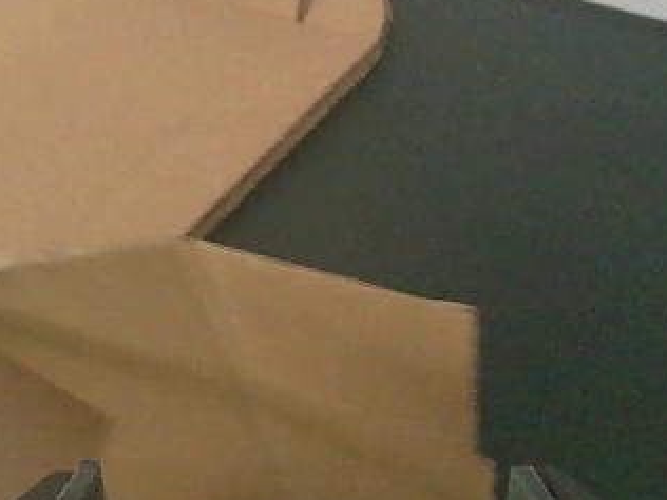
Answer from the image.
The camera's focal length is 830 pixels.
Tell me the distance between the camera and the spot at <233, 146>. About 452 millimetres.
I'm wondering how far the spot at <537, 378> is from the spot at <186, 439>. About 175 millimetres.
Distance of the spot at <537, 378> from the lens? About 355 millimetres.
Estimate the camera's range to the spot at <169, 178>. About 444 millimetres.
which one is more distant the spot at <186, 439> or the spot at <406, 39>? The spot at <406, 39>.
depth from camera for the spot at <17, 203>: About 449 millimetres.
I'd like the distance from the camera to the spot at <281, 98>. About 470 millimetres.
